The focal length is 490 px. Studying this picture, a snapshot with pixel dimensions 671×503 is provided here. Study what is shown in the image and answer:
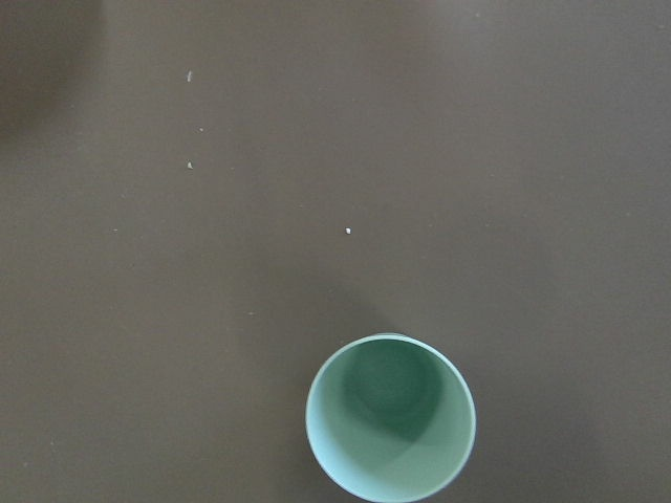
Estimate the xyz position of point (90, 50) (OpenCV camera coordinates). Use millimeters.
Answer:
(-151, -126, 300)

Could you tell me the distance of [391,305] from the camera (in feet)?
0.900

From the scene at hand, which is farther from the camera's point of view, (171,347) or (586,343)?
(171,347)

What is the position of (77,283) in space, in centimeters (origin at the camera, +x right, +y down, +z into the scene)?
(-15.8, 1.8, 29.7)

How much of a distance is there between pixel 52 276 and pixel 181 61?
153 mm

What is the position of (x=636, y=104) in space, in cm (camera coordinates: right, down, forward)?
(16.2, -8.1, 26.2)

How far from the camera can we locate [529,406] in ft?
0.867

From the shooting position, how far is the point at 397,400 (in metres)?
0.269

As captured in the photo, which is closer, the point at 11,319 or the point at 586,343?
the point at 586,343

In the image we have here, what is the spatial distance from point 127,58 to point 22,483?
269 millimetres

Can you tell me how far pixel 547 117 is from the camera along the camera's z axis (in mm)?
267

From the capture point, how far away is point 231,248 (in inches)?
11.27

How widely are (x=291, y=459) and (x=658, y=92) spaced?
28.5cm

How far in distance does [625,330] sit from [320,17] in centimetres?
24.4

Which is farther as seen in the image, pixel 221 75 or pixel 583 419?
pixel 221 75

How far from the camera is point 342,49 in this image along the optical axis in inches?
11.10

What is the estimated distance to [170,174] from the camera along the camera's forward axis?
292 millimetres

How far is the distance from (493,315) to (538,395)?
49 mm

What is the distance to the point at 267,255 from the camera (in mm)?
284

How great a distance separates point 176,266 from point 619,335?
0.821 ft

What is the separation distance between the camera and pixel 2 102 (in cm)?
30.6
